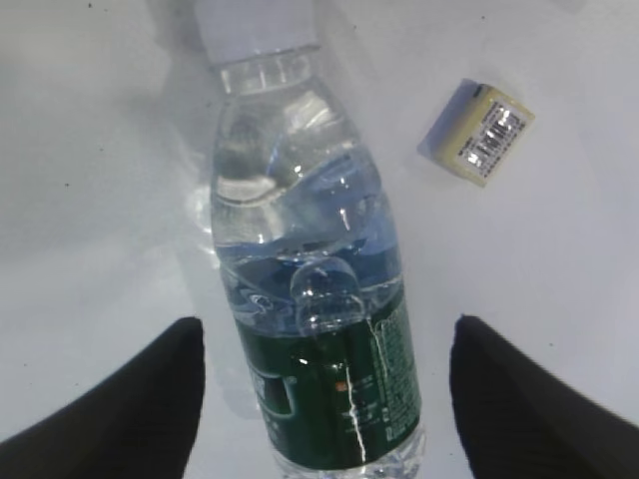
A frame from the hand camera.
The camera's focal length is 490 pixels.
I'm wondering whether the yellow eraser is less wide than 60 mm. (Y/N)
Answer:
Y
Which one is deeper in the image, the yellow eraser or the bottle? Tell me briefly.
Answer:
The yellow eraser is more distant.
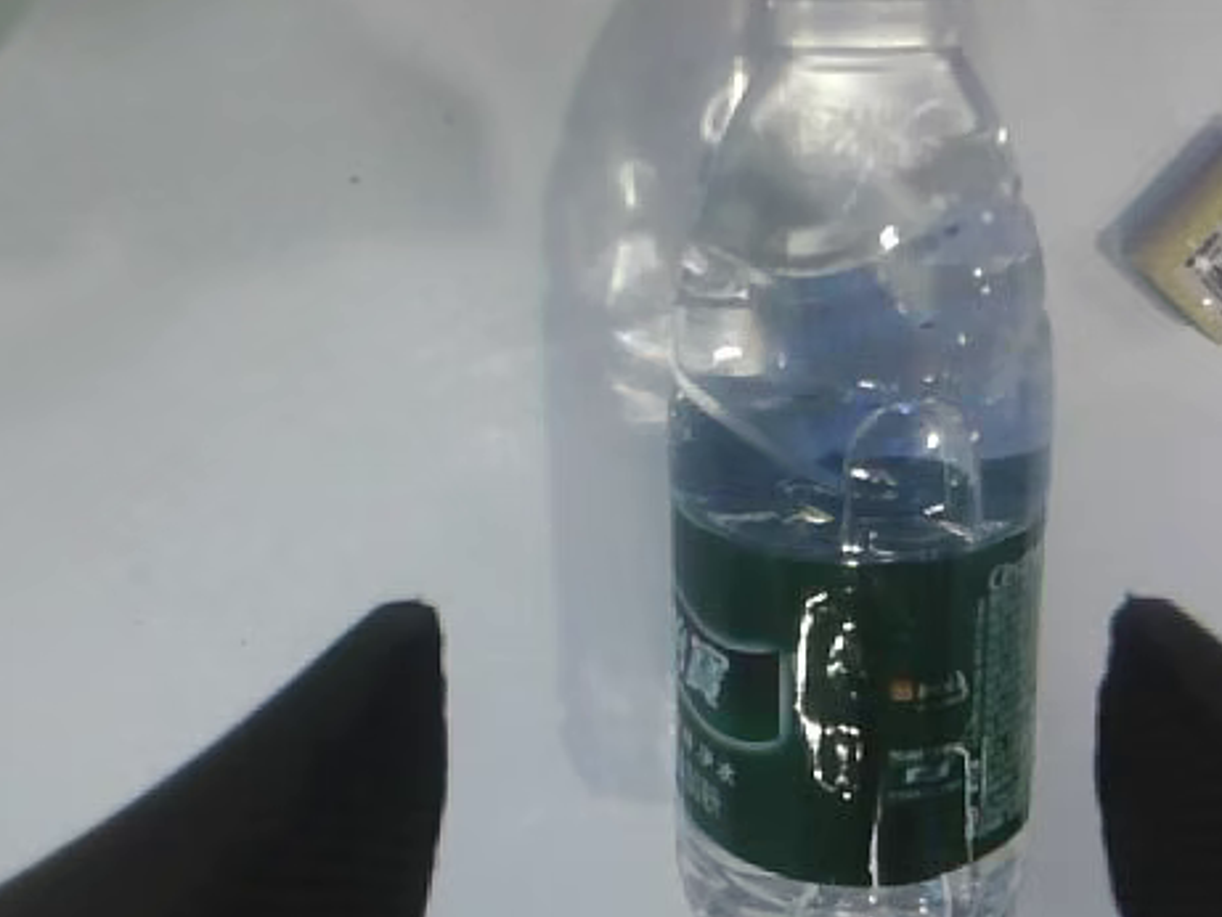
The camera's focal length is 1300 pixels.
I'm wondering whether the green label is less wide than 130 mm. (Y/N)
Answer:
Y
